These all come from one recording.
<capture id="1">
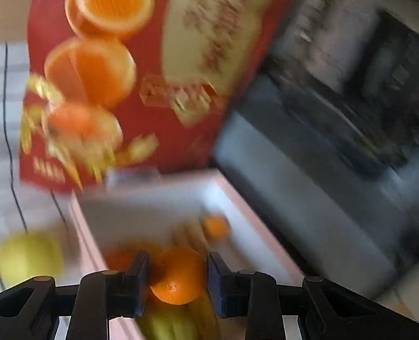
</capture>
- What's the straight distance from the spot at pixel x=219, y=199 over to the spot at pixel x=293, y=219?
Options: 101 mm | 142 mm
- 101 mm
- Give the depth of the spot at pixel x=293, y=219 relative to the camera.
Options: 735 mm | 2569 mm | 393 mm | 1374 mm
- 393 mm
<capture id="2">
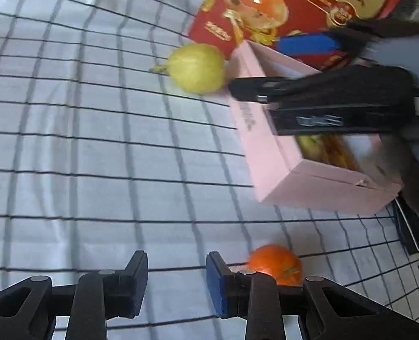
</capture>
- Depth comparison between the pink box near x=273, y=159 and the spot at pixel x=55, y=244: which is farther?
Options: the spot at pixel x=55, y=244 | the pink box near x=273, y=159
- the pink box near x=273, y=159
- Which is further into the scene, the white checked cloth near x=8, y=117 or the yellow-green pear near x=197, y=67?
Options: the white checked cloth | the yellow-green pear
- the yellow-green pear
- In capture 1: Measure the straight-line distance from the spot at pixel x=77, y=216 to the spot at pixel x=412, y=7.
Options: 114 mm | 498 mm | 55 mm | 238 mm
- 498 mm
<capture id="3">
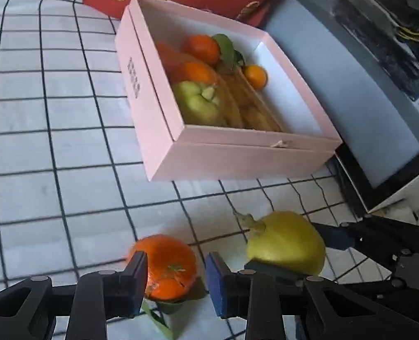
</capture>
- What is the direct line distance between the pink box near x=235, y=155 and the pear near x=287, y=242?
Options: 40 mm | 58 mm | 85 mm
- 85 mm
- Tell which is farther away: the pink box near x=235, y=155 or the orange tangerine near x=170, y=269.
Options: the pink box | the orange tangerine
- the pink box
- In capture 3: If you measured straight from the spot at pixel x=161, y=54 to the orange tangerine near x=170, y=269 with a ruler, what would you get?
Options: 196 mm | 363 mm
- 196 mm
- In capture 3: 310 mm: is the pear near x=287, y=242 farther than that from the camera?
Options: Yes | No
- No
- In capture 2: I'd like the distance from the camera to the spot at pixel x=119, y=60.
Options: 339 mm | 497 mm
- 339 mm
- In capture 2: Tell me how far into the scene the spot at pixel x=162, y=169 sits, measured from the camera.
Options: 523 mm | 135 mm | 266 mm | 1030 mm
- 266 mm
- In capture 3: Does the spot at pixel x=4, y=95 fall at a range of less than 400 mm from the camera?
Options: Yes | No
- Yes
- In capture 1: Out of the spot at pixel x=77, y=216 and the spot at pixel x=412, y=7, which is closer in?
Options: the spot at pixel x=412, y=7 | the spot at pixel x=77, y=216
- the spot at pixel x=77, y=216
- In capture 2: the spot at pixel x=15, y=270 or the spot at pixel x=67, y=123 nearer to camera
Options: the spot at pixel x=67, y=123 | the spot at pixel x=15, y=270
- the spot at pixel x=15, y=270
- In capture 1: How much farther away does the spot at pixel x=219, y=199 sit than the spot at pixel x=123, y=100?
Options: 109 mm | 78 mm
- 109 mm
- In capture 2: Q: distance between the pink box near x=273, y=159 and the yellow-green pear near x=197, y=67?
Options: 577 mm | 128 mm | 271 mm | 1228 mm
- 128 mm
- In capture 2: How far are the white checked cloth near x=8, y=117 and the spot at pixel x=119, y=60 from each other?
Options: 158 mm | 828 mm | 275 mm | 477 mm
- 158 mm
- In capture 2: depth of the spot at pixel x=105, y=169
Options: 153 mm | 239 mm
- 239 mm
